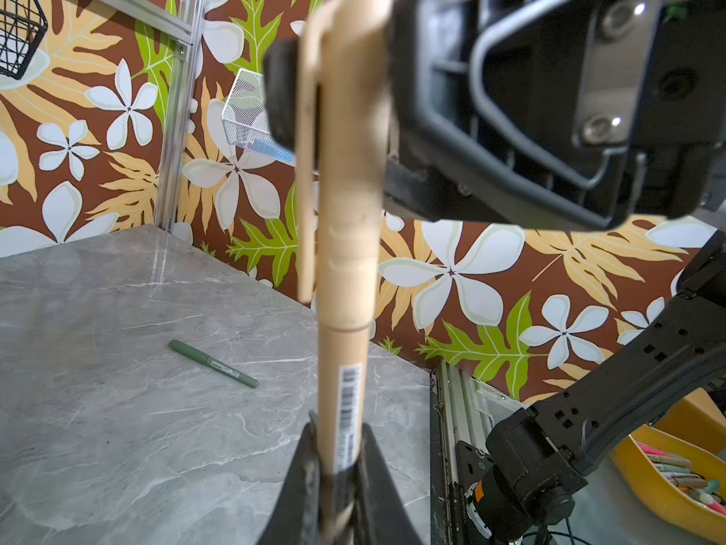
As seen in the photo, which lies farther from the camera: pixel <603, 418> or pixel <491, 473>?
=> Pixel <491, 473>.
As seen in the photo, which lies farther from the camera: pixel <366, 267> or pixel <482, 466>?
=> Pixel <482, 466>.
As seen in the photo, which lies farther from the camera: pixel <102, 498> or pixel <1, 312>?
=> Pixel <1, 312>.
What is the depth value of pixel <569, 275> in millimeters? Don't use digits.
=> Five hundred ninety-one millimetres.
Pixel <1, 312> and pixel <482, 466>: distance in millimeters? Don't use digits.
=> Six hundred ninety millimetres.
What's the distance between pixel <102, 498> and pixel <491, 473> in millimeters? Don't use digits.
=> Four hundred thirteen millimetres.
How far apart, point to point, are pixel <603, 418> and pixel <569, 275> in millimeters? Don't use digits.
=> Three hundred twenty millimetres.
